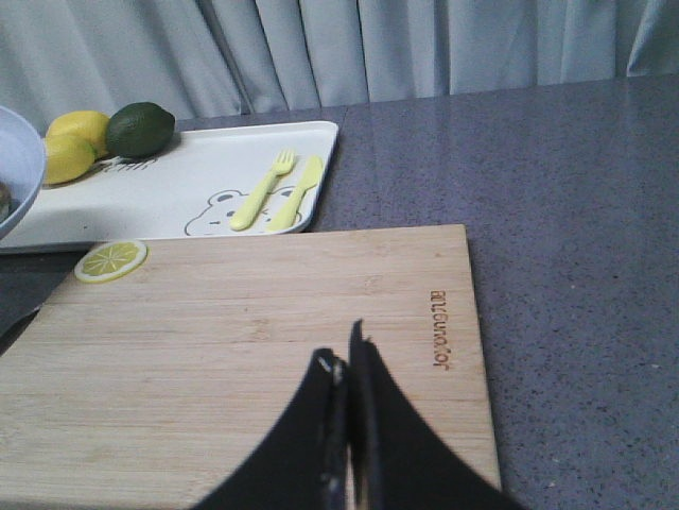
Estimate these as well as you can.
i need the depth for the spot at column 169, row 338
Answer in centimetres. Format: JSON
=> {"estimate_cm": 36.1}
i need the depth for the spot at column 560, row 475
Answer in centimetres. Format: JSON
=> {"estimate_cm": 25.9}
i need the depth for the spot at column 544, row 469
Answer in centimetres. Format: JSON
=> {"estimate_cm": 26.4}
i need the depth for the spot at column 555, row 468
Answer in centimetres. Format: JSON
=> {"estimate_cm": 26.3}
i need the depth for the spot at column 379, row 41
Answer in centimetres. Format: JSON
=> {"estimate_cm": 69.8}
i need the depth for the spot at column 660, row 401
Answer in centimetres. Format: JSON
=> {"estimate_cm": 28.6}
